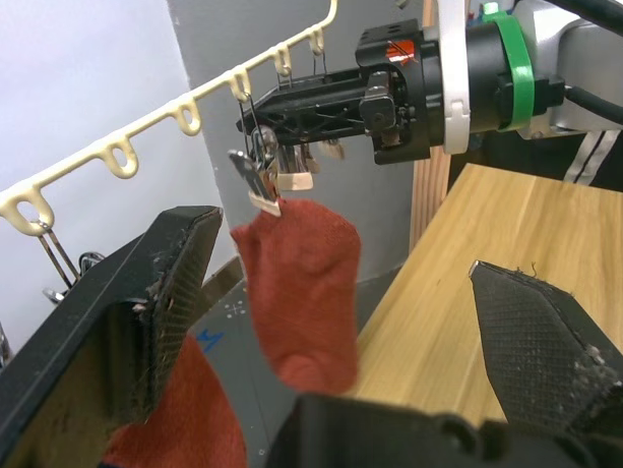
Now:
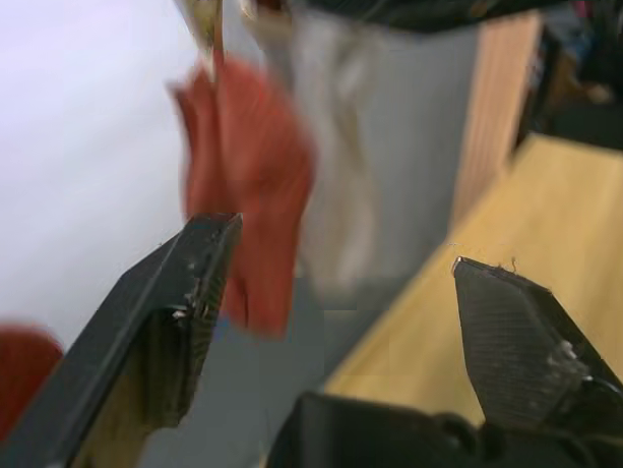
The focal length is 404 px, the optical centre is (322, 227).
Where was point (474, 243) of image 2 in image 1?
[427, 258]
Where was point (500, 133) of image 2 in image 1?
[439, 166]
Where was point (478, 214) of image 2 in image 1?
[428, 233]
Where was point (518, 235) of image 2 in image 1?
[460, 248]
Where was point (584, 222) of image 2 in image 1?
[506, 234]
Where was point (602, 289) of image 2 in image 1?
hidden
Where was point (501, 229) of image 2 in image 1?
[447, 244]
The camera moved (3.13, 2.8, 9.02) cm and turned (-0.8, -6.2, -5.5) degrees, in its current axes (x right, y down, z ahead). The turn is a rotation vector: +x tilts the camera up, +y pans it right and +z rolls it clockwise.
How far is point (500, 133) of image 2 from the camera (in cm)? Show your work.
Match in image 1: (439, 166)
Lens distortion: small
With the camera's turn undone = (439, 166) rotated by (0.8, 6.2, 5.5) degrees = (494, 172)
Shift in y = 172 - 133 = 39 px
Pixels from centre = 172 - 227 = -55 px
Depth = (focal length · move down - pixels from centre · move ahead) / shift = (404 · 2.8 - (-55) · 9.02) / 39 = (1131.2 - (-496.1)) / 39 = 1627.3 / 39 = 41.7 cm
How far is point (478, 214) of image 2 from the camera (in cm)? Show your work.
Match in image 1: (428, 233)
Lens distortion: small
With the camera's turn undone = (428, 233) rotated by (0.8, 6.2, 5.5) degrees = (475, 240)
Shift in y = 240 - 214 = 26 px
Pixels from centre = 240 - 227 = 13 px
Depth = (focal length · move down - pixels from centre · move ahead) / shift = (404 · 2.8 - 13 · 9.02) / 26 = (1131.2 - 117.26) / 26 = 1013.94 / 26 = 39.0 cm
